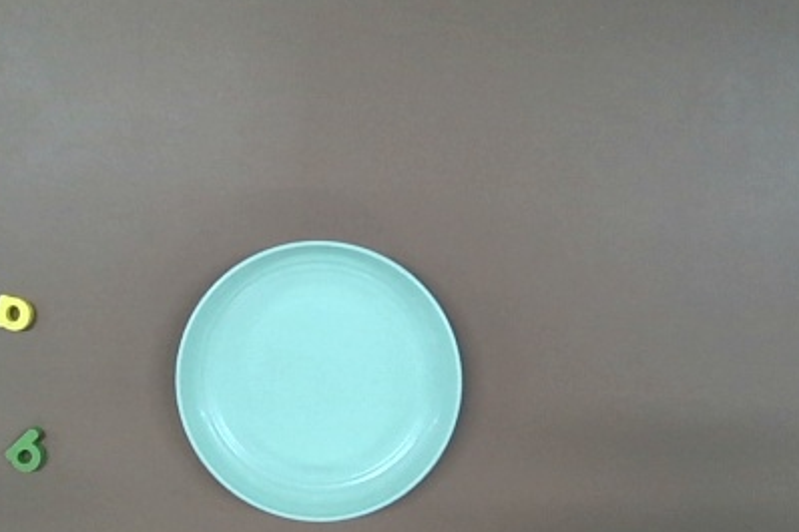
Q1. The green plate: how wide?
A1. 20.1 centimeters

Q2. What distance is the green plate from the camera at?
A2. 56.1 centimeters

